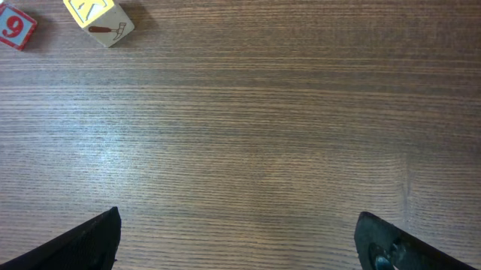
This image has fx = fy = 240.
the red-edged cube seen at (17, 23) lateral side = Left
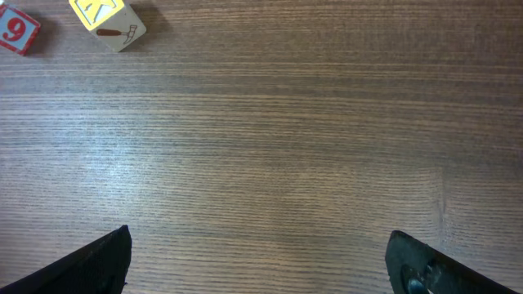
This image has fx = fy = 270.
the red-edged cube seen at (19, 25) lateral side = Left
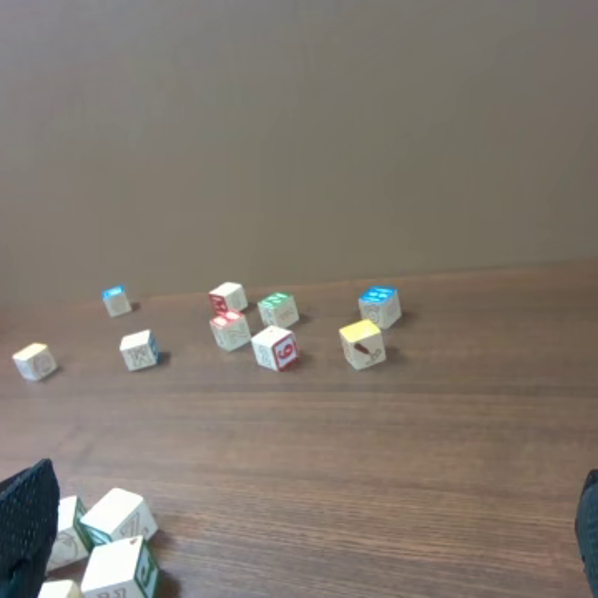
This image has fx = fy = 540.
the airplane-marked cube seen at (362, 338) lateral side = Right
